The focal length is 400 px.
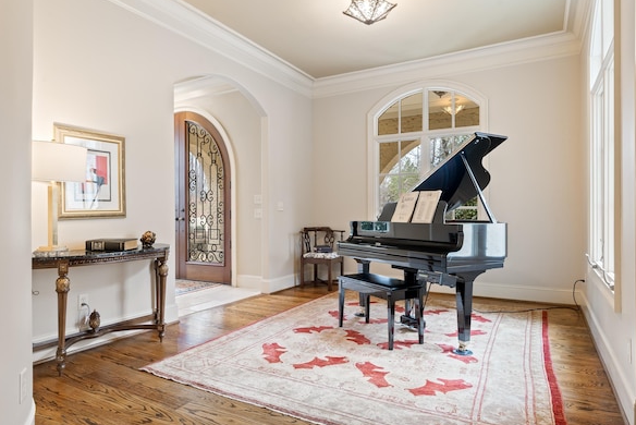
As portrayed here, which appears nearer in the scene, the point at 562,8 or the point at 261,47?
the point at 562,8

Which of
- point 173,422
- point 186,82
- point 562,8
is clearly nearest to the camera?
point 173,422

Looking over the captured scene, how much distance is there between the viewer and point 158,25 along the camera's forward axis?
3619 mm

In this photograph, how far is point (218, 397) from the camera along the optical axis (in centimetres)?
225

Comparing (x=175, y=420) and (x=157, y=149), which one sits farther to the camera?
(x=157, y=149)

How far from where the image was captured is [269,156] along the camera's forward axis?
5166 millimetres

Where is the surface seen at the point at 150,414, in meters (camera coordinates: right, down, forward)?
(-0.87, 1.04, 2.06)

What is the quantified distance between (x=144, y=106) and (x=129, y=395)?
236 cm

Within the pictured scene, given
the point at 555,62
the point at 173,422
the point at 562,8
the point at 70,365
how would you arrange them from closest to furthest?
the point at 173,422 < the point at 70,365 < the point at 562,8 < the point at 555,62

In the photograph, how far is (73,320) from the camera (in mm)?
2967

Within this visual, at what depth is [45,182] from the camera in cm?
272

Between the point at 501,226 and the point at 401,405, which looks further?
the point at 501,226

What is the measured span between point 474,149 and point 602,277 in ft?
4.26

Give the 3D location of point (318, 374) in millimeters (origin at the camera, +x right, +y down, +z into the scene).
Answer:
(2, 1031, 2566)

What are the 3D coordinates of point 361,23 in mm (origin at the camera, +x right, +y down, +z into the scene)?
(440, -1944, 4127)

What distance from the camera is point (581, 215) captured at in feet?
14.5

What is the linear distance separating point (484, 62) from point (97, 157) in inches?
172

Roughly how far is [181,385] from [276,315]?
5.48ft

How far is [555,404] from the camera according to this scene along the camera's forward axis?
218 cm

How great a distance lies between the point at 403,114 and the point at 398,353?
3517mm

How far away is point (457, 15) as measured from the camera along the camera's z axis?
400cm

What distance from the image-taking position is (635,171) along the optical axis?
73.7 inches

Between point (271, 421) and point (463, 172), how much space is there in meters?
2.30
